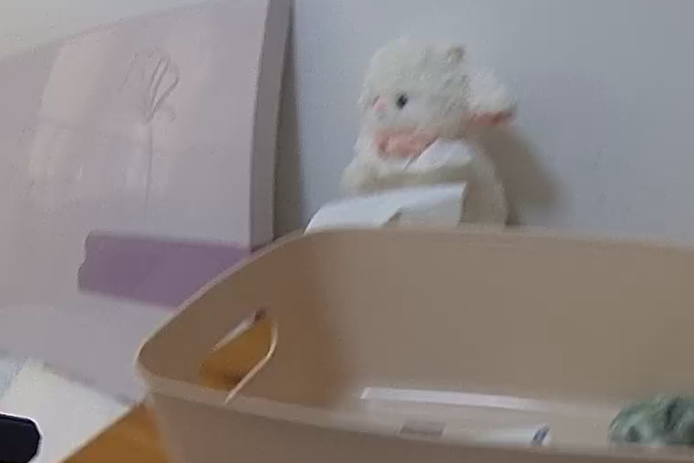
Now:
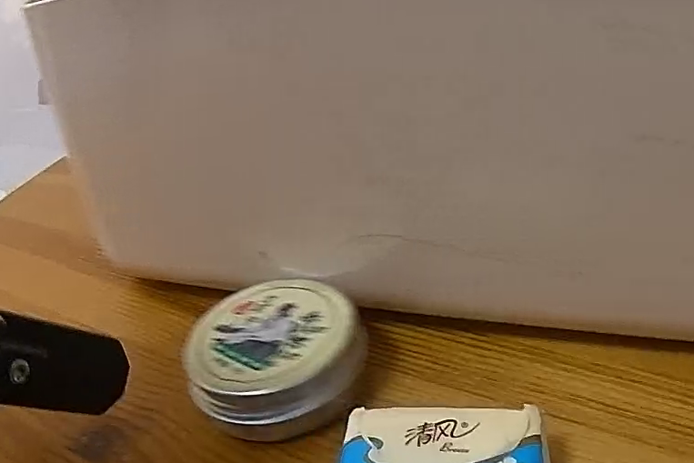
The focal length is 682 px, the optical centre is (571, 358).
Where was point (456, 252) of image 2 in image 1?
out of view
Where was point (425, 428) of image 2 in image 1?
out of view
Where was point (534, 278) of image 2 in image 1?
out of view
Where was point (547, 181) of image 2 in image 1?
out of view
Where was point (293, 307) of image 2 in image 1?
out of view
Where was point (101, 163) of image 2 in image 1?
out of view
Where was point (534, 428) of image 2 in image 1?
out of view
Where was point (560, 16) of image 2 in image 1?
out of view
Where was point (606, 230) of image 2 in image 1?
out of view
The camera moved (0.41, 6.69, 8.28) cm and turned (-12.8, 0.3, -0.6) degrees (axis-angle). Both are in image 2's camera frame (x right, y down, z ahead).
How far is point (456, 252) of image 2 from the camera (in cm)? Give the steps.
Match in image 1: out of view, so can't triangulate
Depth ~ 18.6 cm
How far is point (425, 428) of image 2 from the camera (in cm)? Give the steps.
Match in image 1: out of view, so can't triangulate
Depth ~ 13.7 cm
